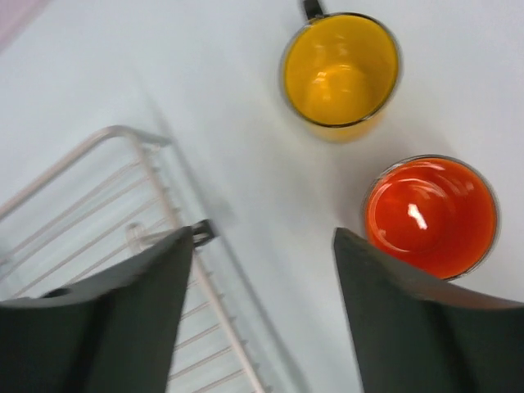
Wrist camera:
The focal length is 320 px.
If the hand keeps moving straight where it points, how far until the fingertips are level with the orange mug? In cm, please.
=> 8.7 centimeters
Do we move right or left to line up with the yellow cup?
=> right
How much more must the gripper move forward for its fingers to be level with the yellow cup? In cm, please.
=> 21.4 centimeters
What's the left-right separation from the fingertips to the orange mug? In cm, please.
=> 14.8 centimeters right
